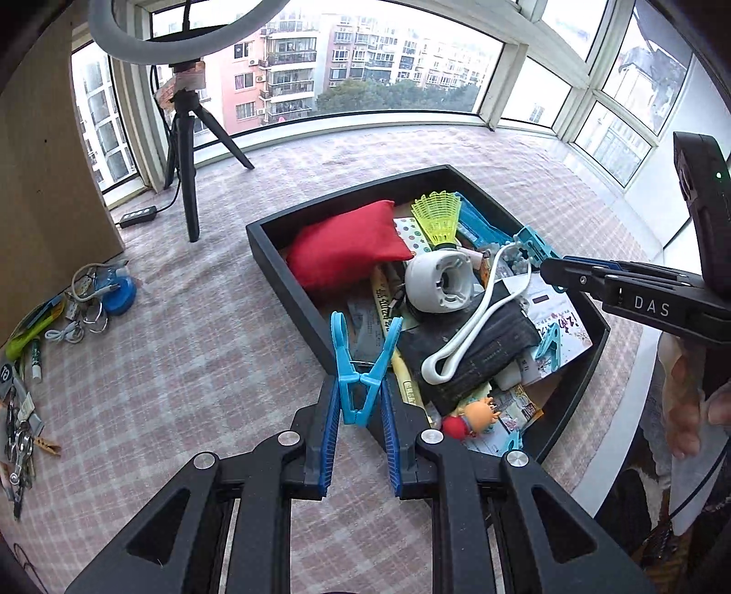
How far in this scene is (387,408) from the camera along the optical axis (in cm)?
9.7

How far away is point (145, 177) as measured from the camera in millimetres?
318

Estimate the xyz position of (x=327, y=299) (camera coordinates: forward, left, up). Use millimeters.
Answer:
(275, 34, 10)

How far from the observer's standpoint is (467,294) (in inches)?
9.11

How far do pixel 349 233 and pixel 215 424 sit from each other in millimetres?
214

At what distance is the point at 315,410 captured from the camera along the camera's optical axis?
0.095m

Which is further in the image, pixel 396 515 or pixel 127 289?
pixel 127 289

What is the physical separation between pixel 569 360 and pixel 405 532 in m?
0.243

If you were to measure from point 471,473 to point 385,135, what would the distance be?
608mm

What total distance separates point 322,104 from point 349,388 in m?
0.561

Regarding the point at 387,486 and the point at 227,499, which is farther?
the point at 387,486

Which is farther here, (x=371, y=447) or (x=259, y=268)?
(x=259, y=268)

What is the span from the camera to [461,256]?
0.731 feet

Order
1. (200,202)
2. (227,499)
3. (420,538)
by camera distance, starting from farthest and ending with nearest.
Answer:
(200,202), (420,538), (227,499)

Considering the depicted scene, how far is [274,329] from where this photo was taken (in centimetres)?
26.0

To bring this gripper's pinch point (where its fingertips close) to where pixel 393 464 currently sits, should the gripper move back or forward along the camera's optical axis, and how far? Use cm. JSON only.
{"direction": "back", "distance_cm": 5.8}

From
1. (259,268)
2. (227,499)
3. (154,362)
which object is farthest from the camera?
(259,268)

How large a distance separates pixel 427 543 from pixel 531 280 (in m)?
0.304

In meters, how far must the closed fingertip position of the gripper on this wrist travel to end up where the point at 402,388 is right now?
0.095

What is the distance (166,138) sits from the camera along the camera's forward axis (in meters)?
0.301

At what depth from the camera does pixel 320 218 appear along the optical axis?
12.04 inches

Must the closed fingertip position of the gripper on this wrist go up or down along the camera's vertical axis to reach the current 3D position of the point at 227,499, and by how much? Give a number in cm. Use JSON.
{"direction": "down", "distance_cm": 2.0}

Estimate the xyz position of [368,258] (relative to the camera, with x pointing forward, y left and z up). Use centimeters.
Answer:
(23.8, -0.6, 4.4)

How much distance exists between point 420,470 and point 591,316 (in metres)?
0.366

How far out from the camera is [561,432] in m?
0.194

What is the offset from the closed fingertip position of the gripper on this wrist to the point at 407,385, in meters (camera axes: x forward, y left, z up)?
(0.085, -0.037, -0.025)

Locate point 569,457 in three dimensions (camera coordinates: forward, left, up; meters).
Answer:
(0.225, -0.243, -0.171)
